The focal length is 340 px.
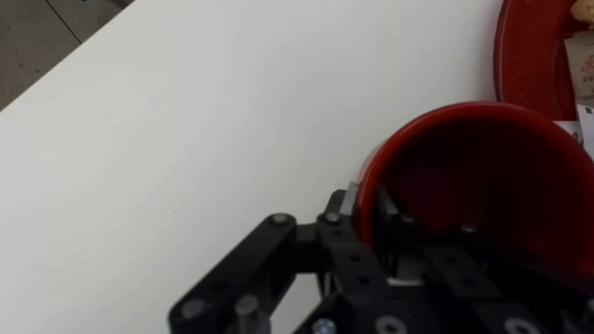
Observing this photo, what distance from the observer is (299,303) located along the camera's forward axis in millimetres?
116

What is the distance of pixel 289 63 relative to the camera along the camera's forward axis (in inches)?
9.22

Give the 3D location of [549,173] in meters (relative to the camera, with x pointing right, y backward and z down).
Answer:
(0.120, -0.162, 0.003)

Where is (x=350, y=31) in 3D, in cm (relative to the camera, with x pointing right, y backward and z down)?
(3.6, -22.8, -9.1)

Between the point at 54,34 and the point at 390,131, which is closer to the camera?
the point at 390,131

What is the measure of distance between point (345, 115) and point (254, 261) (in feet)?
0.49

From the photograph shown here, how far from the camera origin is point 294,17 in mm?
233

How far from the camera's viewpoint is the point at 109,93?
25.4 centimetres

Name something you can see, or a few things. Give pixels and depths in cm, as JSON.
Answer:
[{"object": "mug", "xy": [487, 110], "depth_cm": 14.6}]

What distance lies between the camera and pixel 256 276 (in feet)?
0.32

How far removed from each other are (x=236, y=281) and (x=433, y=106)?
0.18 m

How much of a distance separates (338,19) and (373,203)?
138 millimetres

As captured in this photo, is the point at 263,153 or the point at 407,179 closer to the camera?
the point at 407,179

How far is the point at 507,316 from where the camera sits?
7.5 cm

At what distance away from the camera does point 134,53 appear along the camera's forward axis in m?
0.25

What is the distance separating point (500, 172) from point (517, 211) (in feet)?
0.08

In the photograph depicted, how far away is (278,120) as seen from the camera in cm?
23.7

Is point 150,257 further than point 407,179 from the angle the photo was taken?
Yes
